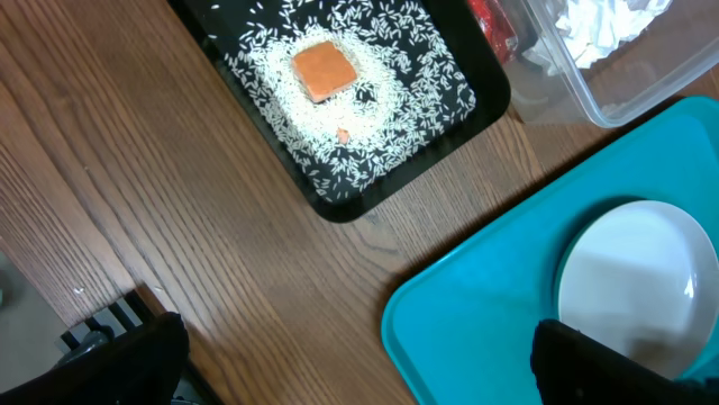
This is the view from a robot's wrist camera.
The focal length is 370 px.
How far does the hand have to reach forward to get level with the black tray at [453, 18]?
Approximately 26.3 centimeters.
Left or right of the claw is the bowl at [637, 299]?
Right.
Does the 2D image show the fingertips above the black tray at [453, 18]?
No.
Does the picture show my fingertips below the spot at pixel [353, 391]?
No.
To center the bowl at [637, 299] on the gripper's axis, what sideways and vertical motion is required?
28.9 centimeters to the right, then 18.4 centimeters down.
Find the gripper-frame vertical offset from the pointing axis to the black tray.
7.8 centimeters up.
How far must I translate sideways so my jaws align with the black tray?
7.6 centimeters to the right.
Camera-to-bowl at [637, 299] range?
Approximately 37.7 centimeters.
